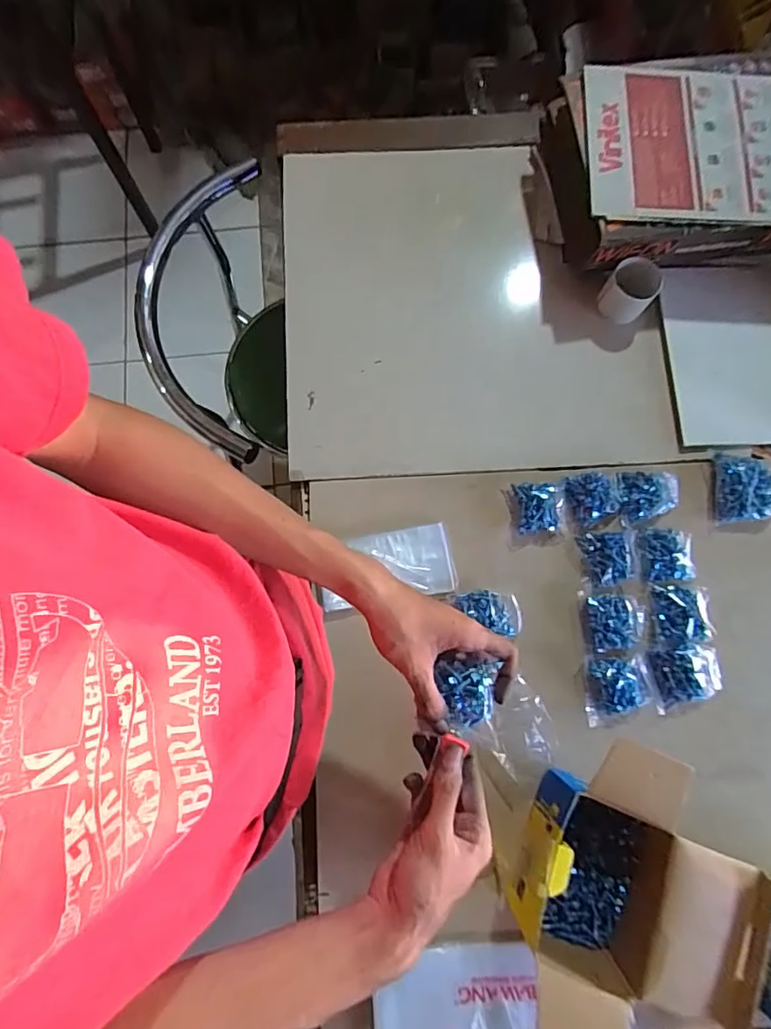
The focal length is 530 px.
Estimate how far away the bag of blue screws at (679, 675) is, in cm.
59.2
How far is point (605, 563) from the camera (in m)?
0.606
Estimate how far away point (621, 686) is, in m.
0.579
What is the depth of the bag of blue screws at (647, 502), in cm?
63.3
